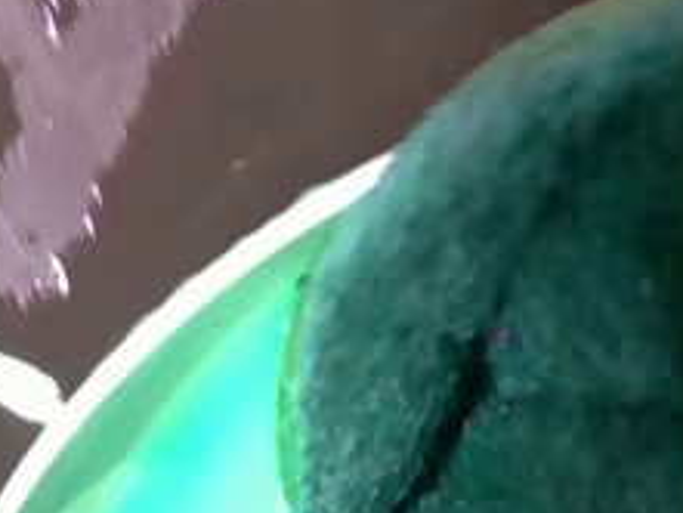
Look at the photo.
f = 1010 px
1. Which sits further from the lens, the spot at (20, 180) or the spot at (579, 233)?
the spot at (20, 180)
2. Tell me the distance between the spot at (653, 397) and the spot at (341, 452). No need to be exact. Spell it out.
two centimetres
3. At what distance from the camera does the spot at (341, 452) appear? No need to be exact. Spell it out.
seven centimetres
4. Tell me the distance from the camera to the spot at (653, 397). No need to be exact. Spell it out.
seven centimetres
